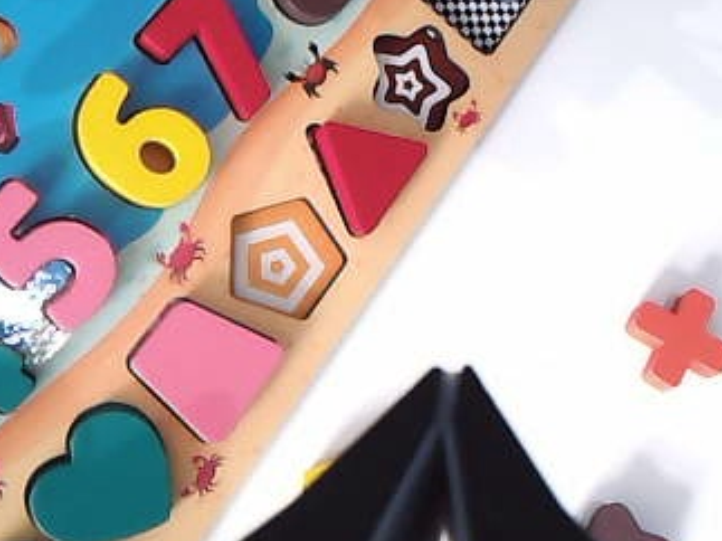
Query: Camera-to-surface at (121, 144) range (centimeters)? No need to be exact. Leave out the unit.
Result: 31
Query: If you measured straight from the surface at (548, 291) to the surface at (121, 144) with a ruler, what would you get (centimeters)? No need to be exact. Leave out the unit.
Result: 15
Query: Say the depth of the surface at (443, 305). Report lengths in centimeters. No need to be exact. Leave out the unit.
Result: 34
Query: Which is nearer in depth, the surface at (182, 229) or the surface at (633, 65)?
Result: surface at (182, 229)
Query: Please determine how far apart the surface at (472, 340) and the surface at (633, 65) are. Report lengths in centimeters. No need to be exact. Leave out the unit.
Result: 13
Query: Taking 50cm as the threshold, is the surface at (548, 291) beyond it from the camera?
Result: no
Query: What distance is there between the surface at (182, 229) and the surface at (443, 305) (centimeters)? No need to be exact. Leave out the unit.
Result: 9
